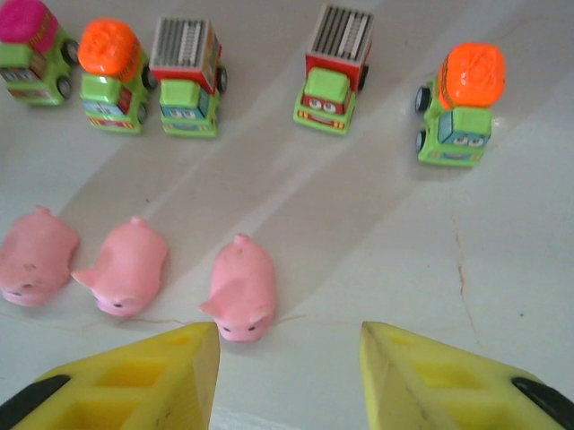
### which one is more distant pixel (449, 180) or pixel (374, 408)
pixel (449, 180)

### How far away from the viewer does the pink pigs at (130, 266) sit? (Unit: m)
0.161

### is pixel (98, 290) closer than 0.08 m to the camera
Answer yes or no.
No.

